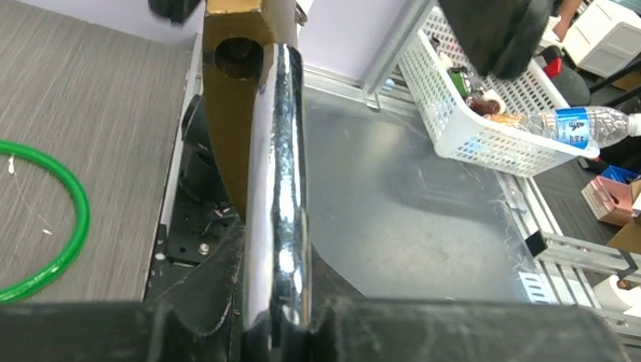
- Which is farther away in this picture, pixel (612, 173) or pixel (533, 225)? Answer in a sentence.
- Comparing pixel (612, 173) with pixel (533, 225), the object at greater depth is pixel (612, 173).
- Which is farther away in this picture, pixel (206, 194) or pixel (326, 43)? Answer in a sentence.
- Comparing pixel (206, 194) with pixel (326, 43), the object at greater depth is pixel (326, 43).
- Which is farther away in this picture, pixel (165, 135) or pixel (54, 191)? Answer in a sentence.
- Comparing pixel (165, 135) with pixel (54, 191), the object at greater depth is pixel (165, 135).
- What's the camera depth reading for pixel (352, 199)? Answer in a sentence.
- In this image, the depth of pixel (352, 199) is roughly 600 mm.
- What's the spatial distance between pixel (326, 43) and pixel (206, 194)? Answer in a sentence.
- The vector from pixel (326, 43) to pixel (206, 194) has a length of 370 mm.
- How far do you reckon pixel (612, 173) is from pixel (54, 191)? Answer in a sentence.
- In the real scene, pixel (612, 173) and pixel (54, 191) are separated by 3064 mm, point to point.
